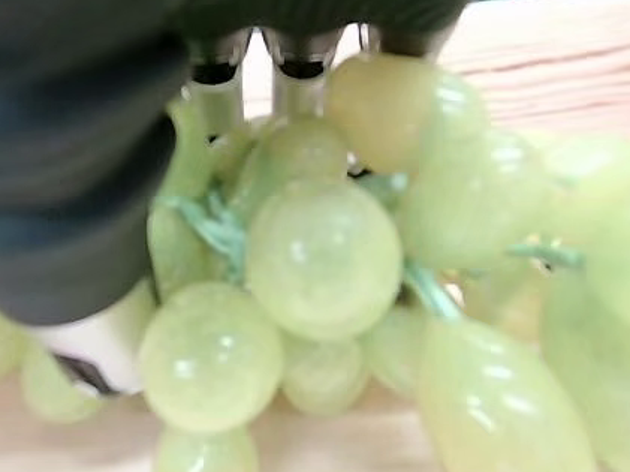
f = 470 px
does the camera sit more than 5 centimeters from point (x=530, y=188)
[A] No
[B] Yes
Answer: B
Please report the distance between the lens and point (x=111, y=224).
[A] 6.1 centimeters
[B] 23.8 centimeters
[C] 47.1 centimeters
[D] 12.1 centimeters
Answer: A
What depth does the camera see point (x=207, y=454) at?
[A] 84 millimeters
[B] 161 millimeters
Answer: A
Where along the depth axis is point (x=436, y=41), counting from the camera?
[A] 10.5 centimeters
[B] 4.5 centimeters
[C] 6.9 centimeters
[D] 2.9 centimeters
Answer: A
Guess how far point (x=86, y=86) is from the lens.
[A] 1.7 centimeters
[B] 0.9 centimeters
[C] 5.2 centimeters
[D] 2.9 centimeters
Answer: C
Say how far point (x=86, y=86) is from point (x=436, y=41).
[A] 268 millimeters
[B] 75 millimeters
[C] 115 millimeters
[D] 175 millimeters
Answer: B
